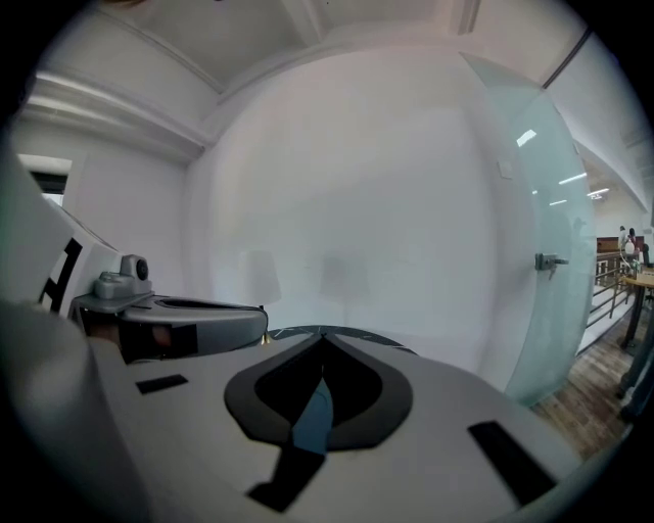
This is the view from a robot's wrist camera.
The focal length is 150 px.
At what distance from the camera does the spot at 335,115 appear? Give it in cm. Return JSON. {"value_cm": 65.4}
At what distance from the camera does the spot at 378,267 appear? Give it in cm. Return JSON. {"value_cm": 64.6}
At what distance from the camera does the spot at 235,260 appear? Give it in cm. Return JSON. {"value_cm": 87.3}
